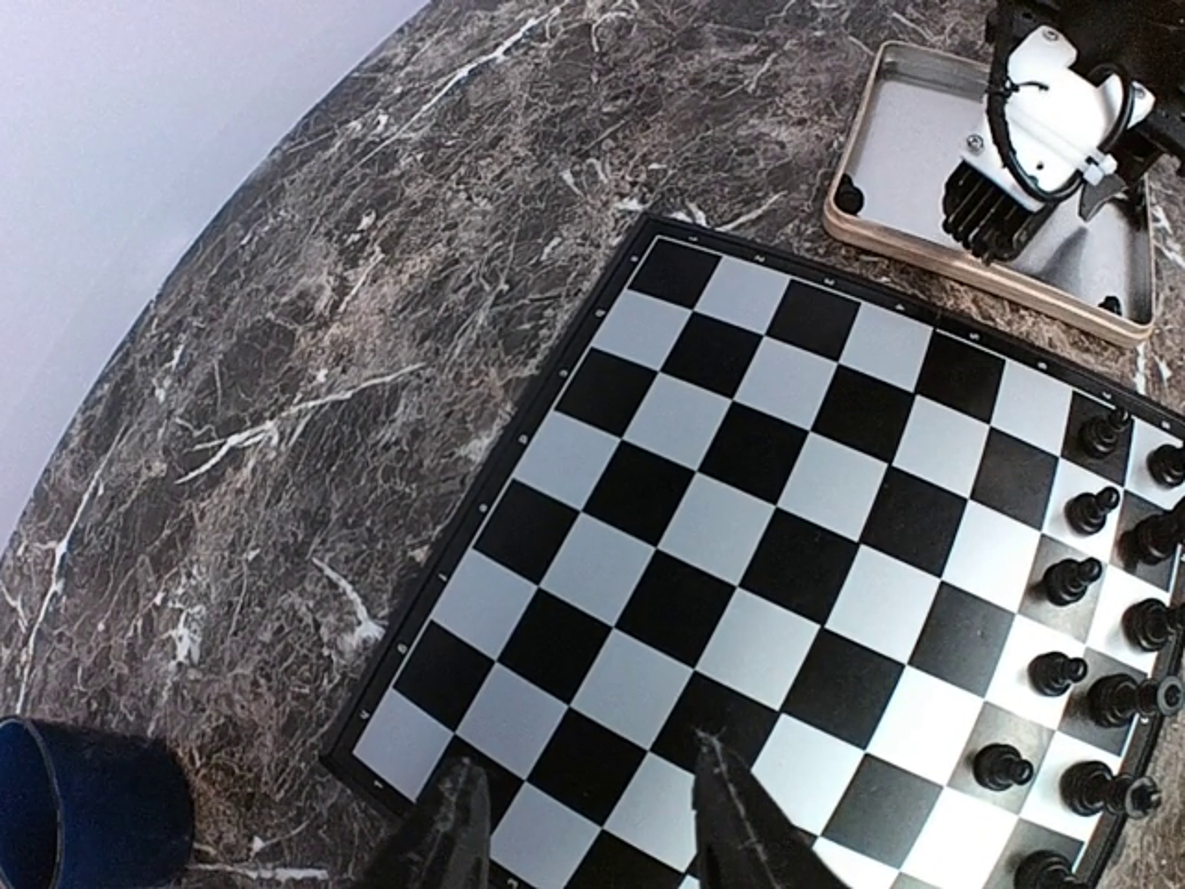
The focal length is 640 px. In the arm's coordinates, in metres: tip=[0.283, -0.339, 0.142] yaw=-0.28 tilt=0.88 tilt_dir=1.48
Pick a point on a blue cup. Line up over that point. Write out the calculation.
Blue cup: pixel (97, 804)
Where the gripper would land: (670, 752)
Error right in the picture ≈ -0.230 m
Error up in the picture ≈ -0.045 m
Picture right, in the arm's axes = (cos(yaw), sin(yaw)) = (cos(-0.28), sin(-0.28)) = (0.961, -0.276)
Picture up, in the arm's axes = (-sin(yaw), cos(yaw)) = (0.276, 0.961)
Move = error right × picture right + error up × picture up = -0.230 × (0.961, -0.276) + (-0.045) × (0.276, 0.961) = (-0.233, 0.020) m
Goal = tip + move = (0.283, -0.339) + (-0.233, 0.020) = (0.050, -0.319) m
Distance to move = √((-0.233)² + 0.020²) = 0.234 m
Lined up to begin with (within 0.02 m)? 0.234 ≥ 0.02, so no
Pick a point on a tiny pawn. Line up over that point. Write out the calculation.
Tiny pawn: pixel (1067, 578)
Where the gripper would land: (670, 752)
Error right in the picture ≈ 0.143 m
Error up in the picture ≈ 0.039 m
Picture right, in the arm's axes = (cos(yaw), sin(yaw)) = (cos(-0.28), sin(-0.28)) = (0.961, -0.276)
Picture up, in the arm's axes = (-sin(yaw), cos(yaw)) = (0.276, 0.961)
Move = error right × picture right + error up × picture up = 0.143 × (0.961, -0.276) + 0.039 × (0.276, 0.961) = (0.148, -0.002) m
Goal = tip + move = (0.283, -0.339) + (0.148, -0.002) = (0.431, -0.341) m
Distance to move = √(0.148² + (-0.002)²) = 0.148 m
Lined up to begin with (within 0.02 m)? 0.148 ≥ 0.02, so no
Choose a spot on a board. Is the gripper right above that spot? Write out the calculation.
Board: pixel (763, 519)
Where the gripper would land: (670, 752)
Error right in the picture ≈ 0.037 m
Error up in the picture ≈ 0.077 m
Picture right, in the arm's axes = (cos(yaw), sin(yaw)) = (cos(-0.28), sin(-0.28)) = (0.961, -0.276)
Picture up, in the arm's axes = (-sin(yaw), cos(yaw)) = (0.276, 0.961)
Move = error right × picture right + error up × picture up = 0.037 × (0.961, -0.276) + 0.077 × (0.276, 0.961) = (0.057, 0.064) m
Goal = tip + move = (0.283, -0.339) + (0.057, 0.064) = (0.340, -0.275) m
Distance to move = √(0.057² + 0.064²) = 0.086 m
Lined up (within 0.02 m)? 0.086 ≥ 0.02, so no
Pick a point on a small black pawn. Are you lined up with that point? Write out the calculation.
Small black pawn: pixel (1056, 671)
Where the gripper would land: (670, 752)
Error right in the picture ≈ 0.133 m
Error up in the picture ≈ 0.008 m
Picture right, in the arm's axes = (cos(yaw), sin(yaw)) = (cos(-0.28), sin(-0.28)) = (0.961, -0.276)
Picture up, in the arm's axes = (-sin(yaw), cos(yaw)) = (0.276, 0.961)
Move = error right × picture right + error up × picture up = 0.133 × (0.961, -0.276) + 0.008 × (0.276, 0.961) = (0.130, -0.029) m
Goal = tip + move = (0.283, -0.339) + (0.130, -0.029) = (0.413, -0.368) m
Distance to move = √(0.130² + (-0.029)²) = 0.133 m
Lined up (within 0.02 m)? 0.133 ≥ 0.02, so no
